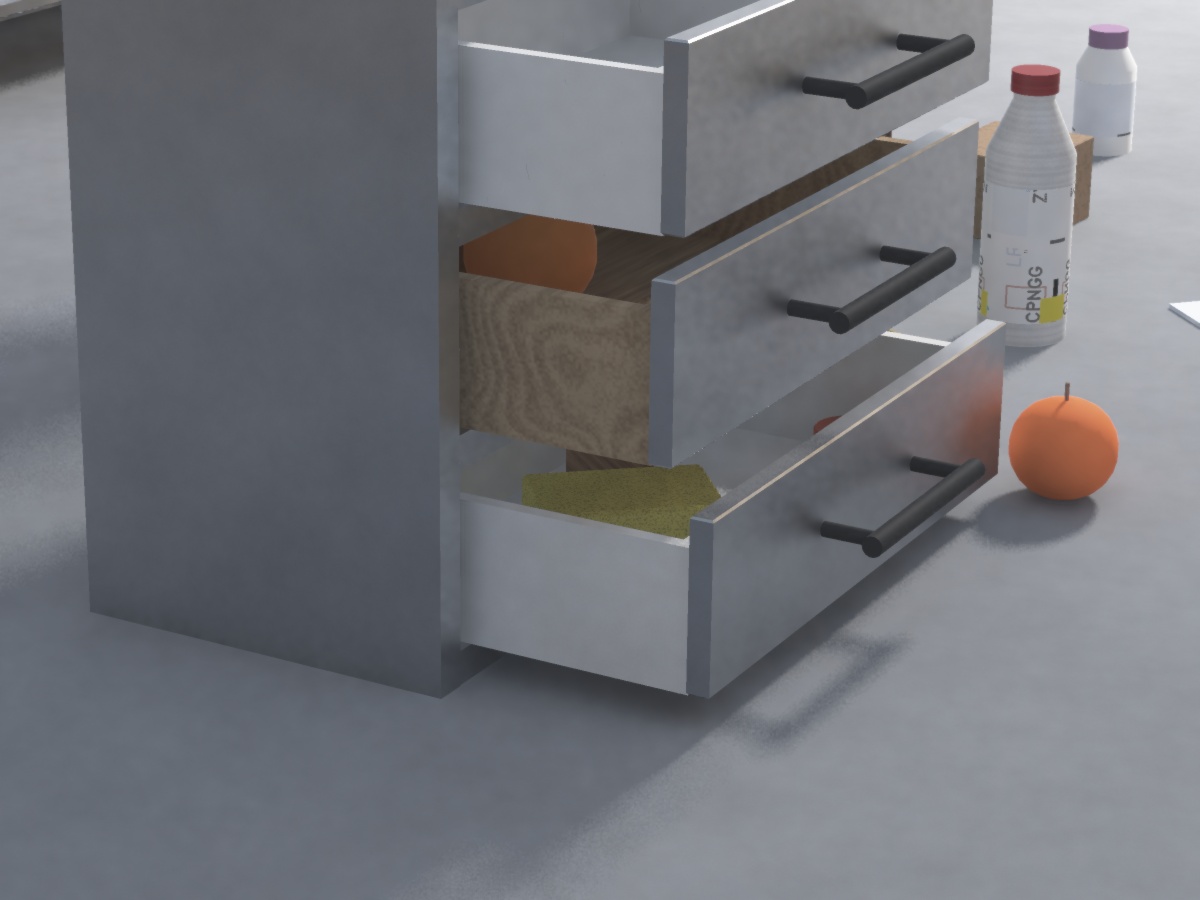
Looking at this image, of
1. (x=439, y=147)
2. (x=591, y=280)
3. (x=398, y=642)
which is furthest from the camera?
(x=591, y=280)

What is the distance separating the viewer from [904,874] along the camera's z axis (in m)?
1.344

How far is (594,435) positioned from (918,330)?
0.628m

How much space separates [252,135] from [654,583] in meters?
0.274

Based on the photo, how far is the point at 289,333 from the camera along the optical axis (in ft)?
4.871

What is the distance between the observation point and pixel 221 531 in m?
1.540

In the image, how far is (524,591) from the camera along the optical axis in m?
1.498

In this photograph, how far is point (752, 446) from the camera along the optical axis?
1.775 metres

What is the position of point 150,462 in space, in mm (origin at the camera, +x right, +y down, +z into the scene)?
(-217, 6, 1550)

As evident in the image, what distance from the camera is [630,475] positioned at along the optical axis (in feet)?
5.402

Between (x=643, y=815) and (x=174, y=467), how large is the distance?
0.308 metres

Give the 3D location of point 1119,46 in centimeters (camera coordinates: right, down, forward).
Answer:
(39.4, -30.6, 243.5)

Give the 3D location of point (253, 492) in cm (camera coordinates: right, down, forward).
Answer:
(-16.4, 2.0, 152.3)

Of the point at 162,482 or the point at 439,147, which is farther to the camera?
the point at 162,482

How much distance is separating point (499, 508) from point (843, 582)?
0.628ft

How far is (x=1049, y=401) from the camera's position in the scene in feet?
5.738

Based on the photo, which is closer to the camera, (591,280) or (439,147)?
(439,147)

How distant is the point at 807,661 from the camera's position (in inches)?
61.03

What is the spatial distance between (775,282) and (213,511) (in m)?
0.291

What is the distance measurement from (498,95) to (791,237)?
0.167 m

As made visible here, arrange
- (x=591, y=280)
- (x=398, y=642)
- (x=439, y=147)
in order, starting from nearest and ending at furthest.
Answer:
(x=439, y=147)
(x=398, y=642)
(x=591, y=280)

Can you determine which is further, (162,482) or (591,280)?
(591,280)

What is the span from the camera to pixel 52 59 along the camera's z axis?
2719 mm
